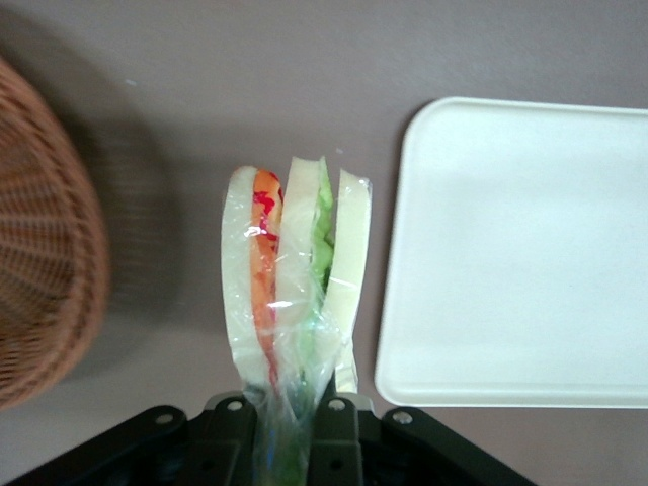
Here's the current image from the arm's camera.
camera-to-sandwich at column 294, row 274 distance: 126mm
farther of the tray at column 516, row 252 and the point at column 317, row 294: the tray at column 516, row 252
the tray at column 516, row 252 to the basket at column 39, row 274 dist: 373mm
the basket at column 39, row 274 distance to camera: 294mm
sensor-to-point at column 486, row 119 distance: 281mm
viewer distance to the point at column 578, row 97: 281mm
